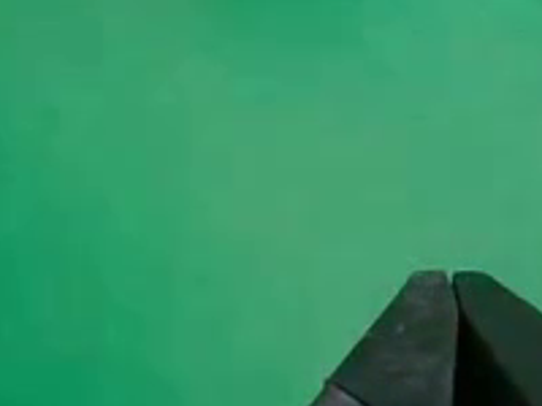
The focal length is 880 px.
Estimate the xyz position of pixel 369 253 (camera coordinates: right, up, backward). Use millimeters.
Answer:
(33, -16, -287)

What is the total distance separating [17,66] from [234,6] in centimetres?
10.1

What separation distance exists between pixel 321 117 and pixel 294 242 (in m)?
0.044

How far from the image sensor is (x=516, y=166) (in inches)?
10.56

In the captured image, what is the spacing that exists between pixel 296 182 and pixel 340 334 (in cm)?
5.4

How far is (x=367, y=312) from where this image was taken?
28.4cm

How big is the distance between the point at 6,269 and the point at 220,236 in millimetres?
95

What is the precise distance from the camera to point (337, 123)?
299 millimetres

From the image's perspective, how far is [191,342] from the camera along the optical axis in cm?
31.2

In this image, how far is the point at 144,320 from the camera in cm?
32.2

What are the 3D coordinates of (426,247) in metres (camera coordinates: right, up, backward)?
(0.050, -0.014, -0.278)

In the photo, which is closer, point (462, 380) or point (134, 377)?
point (462, 380)

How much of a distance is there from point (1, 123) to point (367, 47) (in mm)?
159

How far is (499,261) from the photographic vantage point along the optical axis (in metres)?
0.266

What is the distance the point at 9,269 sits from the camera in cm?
35.5

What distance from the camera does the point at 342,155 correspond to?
29.6cm

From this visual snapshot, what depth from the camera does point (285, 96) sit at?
1.019 ft

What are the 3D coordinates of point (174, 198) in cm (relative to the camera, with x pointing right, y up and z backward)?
(-3.4, 0.2, -32.5)

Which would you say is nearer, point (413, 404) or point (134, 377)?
point (413, 404)

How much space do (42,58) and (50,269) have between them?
8.6 cm
